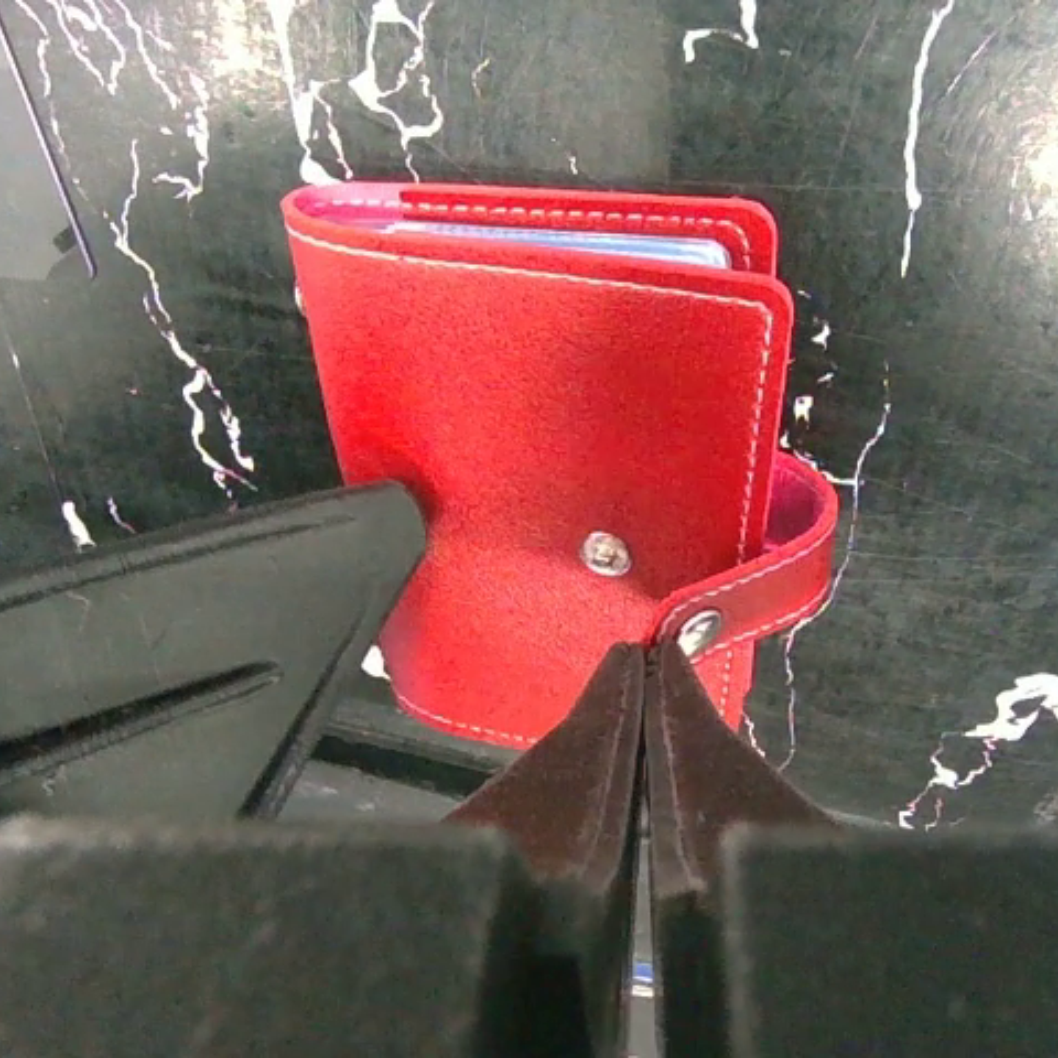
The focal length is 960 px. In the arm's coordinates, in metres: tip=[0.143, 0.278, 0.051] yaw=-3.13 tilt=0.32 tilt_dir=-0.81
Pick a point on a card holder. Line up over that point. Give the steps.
Card holder: pixel (554, 375)
Where the gripper would land: (671, 575)
Offset right in the image ≈ -0.019 m
Offset up in the image ≈ 0.036 m
Image right, in the arm's axes = (cos(yaw), sin(yaw)) = (cos(-3.13), sin(-3.13)) = (-1.000, -0.012)
Image up, in the arm's axes = (-sin(yaw), cos(yaw)) = (0.012, -1.000)
Move = offset right * image right + offset up * image up = -0.019 * (-1.000, -0.012) + 0.036 * (0.012, -1.000) = (0.019, -0.036) m
Target = tip + move = (0.143, 0.278) + (0.019, -0.036) = (0.162, 0.242) m
Length of the move = sqrt(0.019^2 + (-0.036)^2) = 0.041 m
Already lined up (within 0.02 m)? 0.041 >= 0.02, so no
